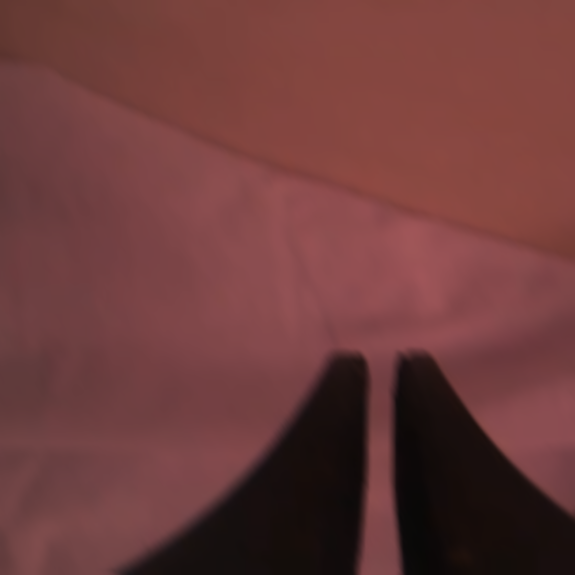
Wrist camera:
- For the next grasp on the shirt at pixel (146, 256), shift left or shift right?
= left
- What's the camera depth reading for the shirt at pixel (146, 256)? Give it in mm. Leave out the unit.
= 247
